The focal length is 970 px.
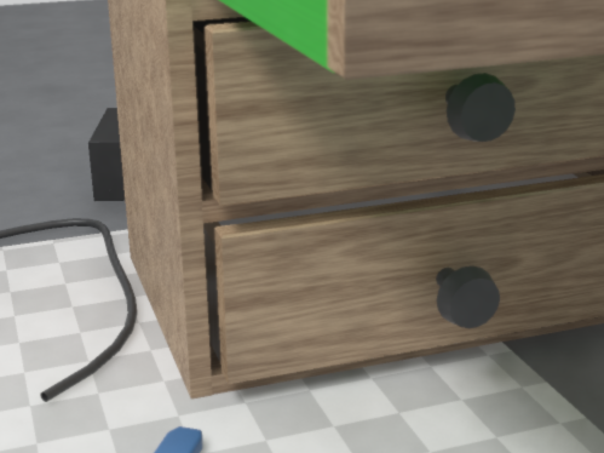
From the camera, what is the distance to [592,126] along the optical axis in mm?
440

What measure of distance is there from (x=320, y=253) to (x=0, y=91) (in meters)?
0.632

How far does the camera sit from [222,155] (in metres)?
0.387

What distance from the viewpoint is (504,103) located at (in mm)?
388

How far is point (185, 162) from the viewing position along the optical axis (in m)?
0.396

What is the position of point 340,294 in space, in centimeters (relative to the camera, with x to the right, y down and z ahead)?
(1.7, 3.0, 42.9)

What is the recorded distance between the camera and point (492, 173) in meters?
0.446

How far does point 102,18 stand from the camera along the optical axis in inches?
51.26

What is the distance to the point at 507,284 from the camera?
45.7 cm

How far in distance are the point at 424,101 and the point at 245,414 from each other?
15.6 cm

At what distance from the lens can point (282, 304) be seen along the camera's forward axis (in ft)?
1.383

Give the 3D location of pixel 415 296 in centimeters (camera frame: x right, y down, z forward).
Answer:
(5.2, 3.2, 44.3)

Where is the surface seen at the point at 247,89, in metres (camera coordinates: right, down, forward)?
(-0.021, -0.054, 0.381)

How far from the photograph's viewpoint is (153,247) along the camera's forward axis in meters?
0.487
